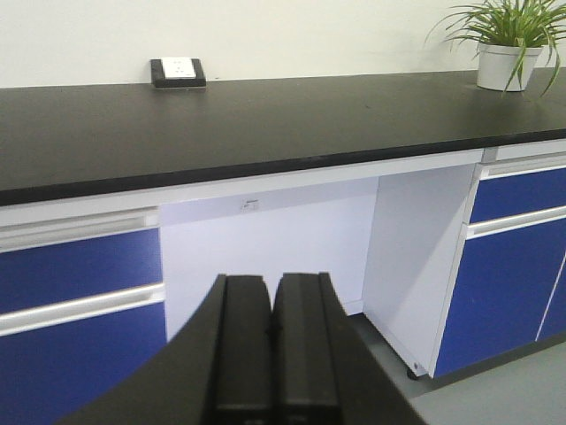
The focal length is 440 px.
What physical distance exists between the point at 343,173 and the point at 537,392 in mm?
986

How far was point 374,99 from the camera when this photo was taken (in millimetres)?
1173

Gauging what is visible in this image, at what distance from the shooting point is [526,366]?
4.451 feet

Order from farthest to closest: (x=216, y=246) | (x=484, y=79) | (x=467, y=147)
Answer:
(x=484, y=79)
(x=216, y=246)
(x=467, y=147)

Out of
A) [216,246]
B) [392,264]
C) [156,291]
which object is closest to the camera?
[156,291]

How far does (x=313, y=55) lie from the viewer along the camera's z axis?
4.811 ft

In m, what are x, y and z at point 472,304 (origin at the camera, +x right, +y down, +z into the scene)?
(0.515, 0.284, 1.130)

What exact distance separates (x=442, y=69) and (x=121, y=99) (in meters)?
1.225

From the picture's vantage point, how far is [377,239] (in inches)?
53.69

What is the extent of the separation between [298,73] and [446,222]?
0.707m

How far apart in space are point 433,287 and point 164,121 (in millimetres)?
794

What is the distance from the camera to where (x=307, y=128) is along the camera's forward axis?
896 millimetres

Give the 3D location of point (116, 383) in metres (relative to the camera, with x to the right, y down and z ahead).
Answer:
(-0.279, 0.340, 0.787)

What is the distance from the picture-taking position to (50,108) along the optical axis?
3.224 ft

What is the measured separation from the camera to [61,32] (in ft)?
3.824

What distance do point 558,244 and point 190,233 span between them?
3.220ft

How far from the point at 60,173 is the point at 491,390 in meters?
1.278

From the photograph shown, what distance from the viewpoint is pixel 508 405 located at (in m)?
1.221

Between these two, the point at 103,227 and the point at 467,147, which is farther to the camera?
the point at 467,147

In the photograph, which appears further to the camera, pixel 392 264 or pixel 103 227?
pixel 392 264

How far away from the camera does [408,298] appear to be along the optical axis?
1257 mm

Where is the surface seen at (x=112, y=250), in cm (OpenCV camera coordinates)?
(-25.9, 9.2, 71.1)

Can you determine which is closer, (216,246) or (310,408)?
(310,408)
